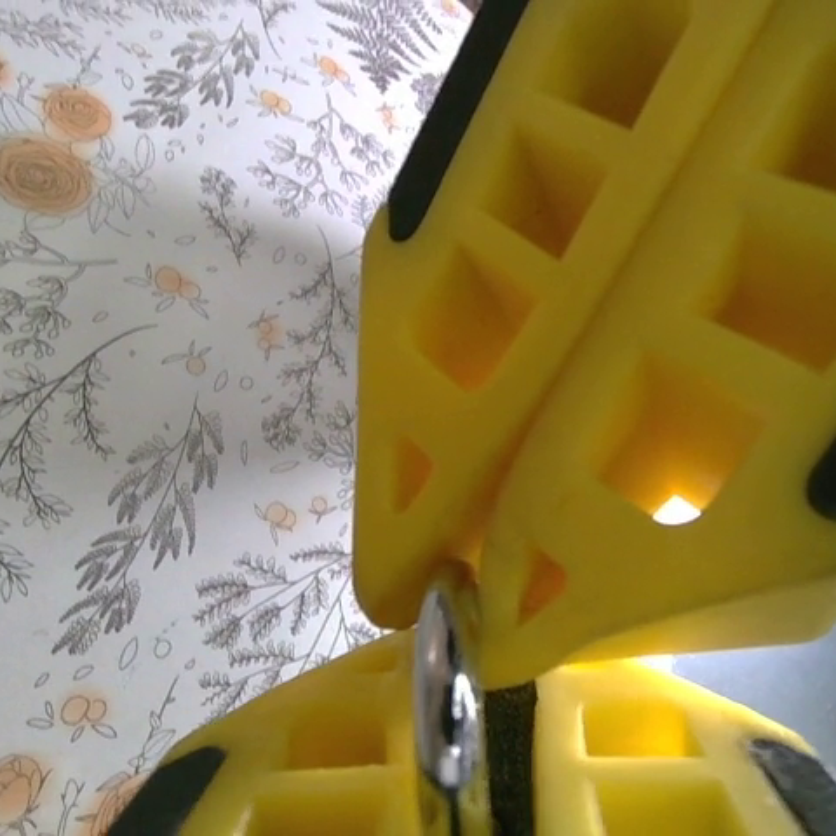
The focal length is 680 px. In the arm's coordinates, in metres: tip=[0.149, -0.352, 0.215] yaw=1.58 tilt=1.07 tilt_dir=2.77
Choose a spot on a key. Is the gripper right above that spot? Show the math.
Key: pixel (444, 688)
Where the gripper would land: (171, 739)
Error right in the image ≈ -0.024 m (as if seen from straight overhead; perspective puts the point's pixel right of the landing spot)
Error up in the image ≈ -0.007 m (as if seen from straight overhead; perspective puts the point's pixel above the landing spot)
Image right, in the arm's axes = (cos(yaw), sin(yaw)) = (cos(1.58), sin(1.58)) = (-0.009, 1.000)
Image up, in the arm's axes = (-sin(yaw), cos(yaw)) = (-1.000, -0.009)
Move = error right * image right + error up * image up = -0.024 * (-0.009, 1.000) + (-0.007) * (-1.000, -0.009) = (0.007, -0.024) m
Target = tip + move = (0.149, -0.352) + (0.007, -0.024) = (0.156, -0.376) m
Length of the move = sqrt(0.007^2 + (-0.024)^2) = 0.025 m
Lined up (within 0.02 m)? 0.025 >= 0.02, so no
